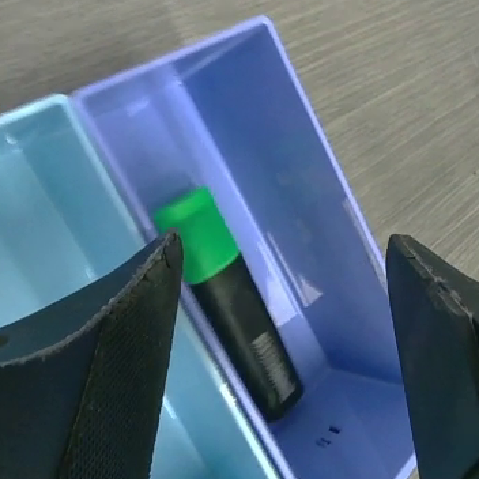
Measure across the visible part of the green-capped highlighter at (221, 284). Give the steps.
True span ≈ 10.4 cm
Endpoints: (178, 199), (286, 410)
Span in the image = √((286 − 178)² + (410 − 199)²) = 237 px
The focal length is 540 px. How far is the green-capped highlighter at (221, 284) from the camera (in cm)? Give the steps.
Distance from the camera = focal length × true span / span in the image = 540 × 10.4 / 237 = 23.7 cm
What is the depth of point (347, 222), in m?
0.202
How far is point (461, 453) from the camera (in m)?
0.086
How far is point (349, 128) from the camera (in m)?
0.293
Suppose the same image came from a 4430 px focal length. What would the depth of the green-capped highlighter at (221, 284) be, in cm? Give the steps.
Distance from the camera = focal length × true span / span in the image = 4430 × 10.4 / 237 = 194.4 cm
